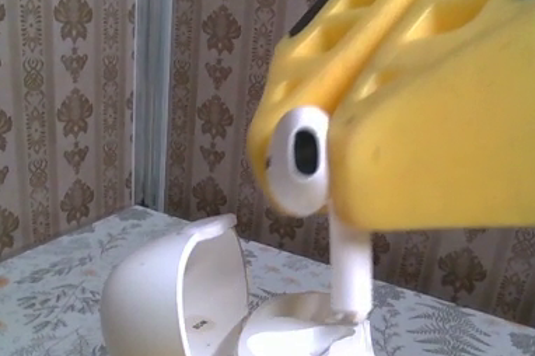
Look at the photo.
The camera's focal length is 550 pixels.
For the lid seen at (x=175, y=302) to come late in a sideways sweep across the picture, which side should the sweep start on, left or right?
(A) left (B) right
B

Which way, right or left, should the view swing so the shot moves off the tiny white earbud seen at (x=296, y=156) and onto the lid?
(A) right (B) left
B

